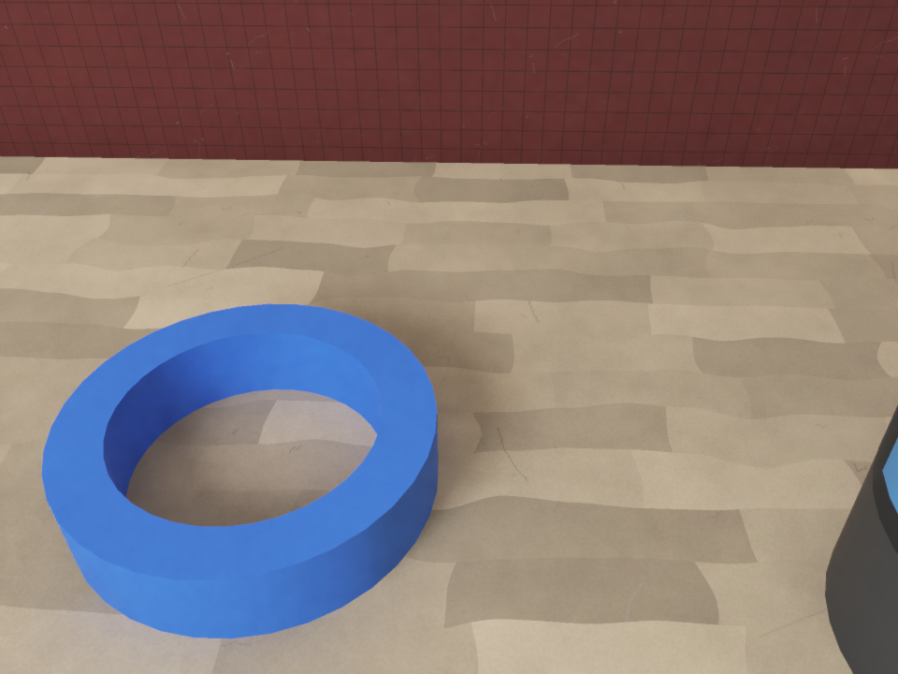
[request] From the camera, how far is pixel (396, 461)? Use centimetres. Just the number.
[reply] 21.9
[request] Between pixel (366, 114) and pixel (403, 373), how far is it? Use centimetres. Just the number.
[reply] 46.9
[request] From the camera's point of view, is pixel (366, 114) or pixel (403, 373) farther away?
[reply] pixel (366, 114)
